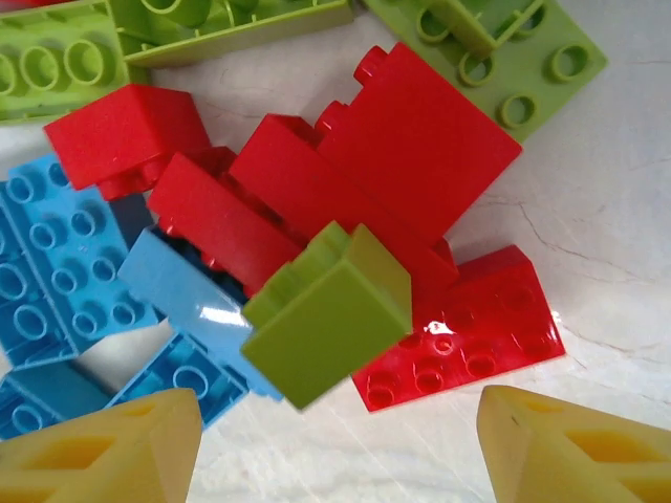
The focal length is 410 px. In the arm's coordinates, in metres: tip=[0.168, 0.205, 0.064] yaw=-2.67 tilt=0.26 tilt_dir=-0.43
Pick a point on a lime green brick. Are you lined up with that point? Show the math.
Lime green brick: pixel (337, 306)
Where the gripper would land: (361, 312)
Offset right in the picture: about 0.001 m
Offset up in the picture: about 0.028 m
Picture right, in the arm's axes = (cos(yaw), sin(yaw)) = (cos(-2.67), sin(-2.67)) = (-0.891, -0.454)
Picture up, in the arm's axes = (-sin(yaw), cos(yaw)) = (0.454, -0.891)
Move = offset right * picture right + offset up * picture up = 0.001 * (-0.891, -0.454) + 0.028 * (0.454, -0.891) = (0.012, -0.025) m
Target = tip + move = (0.168, 0.205) + (0.012, -0.025) = (0.180, 0.180) m
Distance to move = sqrt(0.012^2 + (-0.025)^2) = 0.028 m
Lined up (within 0.02 m)? 0.028 >= 0.02, so no
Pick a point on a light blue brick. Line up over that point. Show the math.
Light blue brick: pixel (159, 277)
Where the gripper would land: (361, 312)
Offset right in the picture: about -0.057 m
Offset up in the picture: about 0.021 m
Picture right, in the arm's axes = (cos(yaw), sin(yaw)) = (cos(-2.67), sin(-2.67)) = (-0.891, -0.454)
Picture up, in the arm's axes = (-sin(yaw), cos(yaw)) = (0.454, -0.891)
Move = offset right * picture right + offset up * picture up = -0.057 * (-0.891, -0.454) + 0.021 * (0.454, -0.891) = (0.060, 0.007) m
Target = tip + move = (0.168, 0.205) + (0.060, 0.007) = (0.228, 0.212) m
Distance to move = sqrt(0.060^2 + 0.007^2) = 0.060 m
Lined up before moving (within 0.02 m)? 0.060 >= 0.02, so no
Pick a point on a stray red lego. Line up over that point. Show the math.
Stray red lego: pixel (115, 144)
Where the gripper would land: (361, 312)
Offset right in the picture: about -0.064 m
Offset up in the picture: about 0.060 m
Picture right, in the arm's axes = (cos(yaw), sin(yaw)) = (cos(-2.67), sin(-2.67)) = (-0.891, -0.454)
Picture up, in the arm's axes = (-sin(yaw), cos(yaw)) = (0.454, -0.891)
Move = offset right * picture right + offset up * picture up = -0.064 * (-0.891, -0.454) + 0.060 * (0.454, -0.891) = (0.084, -0.024) m
Target = tip + move = (0.168, 0.205) + (0.084, -0.024) = (0.252, 0.181) m
Distance to move = sqrt(0.084^2 + (-0.024)^2) = 0.087 m
Lined up before moving (within 0.02 m)? 0.087 >= 0.02, so no
